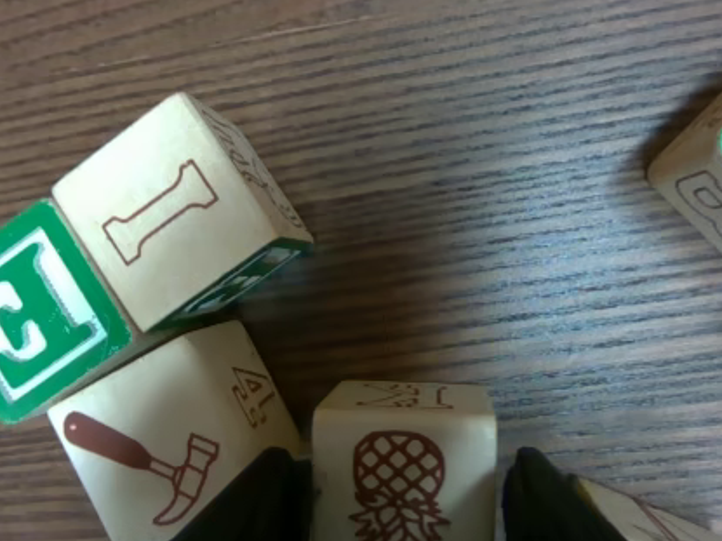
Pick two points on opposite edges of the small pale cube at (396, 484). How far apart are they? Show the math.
Physical size ≈ 2.7 cm
Edges: (314, 484), (492, 486)
Size in pixels = √((492 − 314)² + (486 − 484)²) = 178 px
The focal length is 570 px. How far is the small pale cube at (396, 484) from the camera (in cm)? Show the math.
Distance from the camera = focal length × physical size / size in pixels = 570 × 2.7 / 178 = 8.6 cm
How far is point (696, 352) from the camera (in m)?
0.12
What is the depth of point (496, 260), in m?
0.12
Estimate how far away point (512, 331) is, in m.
0.12
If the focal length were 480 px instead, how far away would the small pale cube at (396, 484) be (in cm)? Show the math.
Distance from the camera = focal length × physical size / size in pixels = 480 × 2.7 / 178 = 7.3 cm
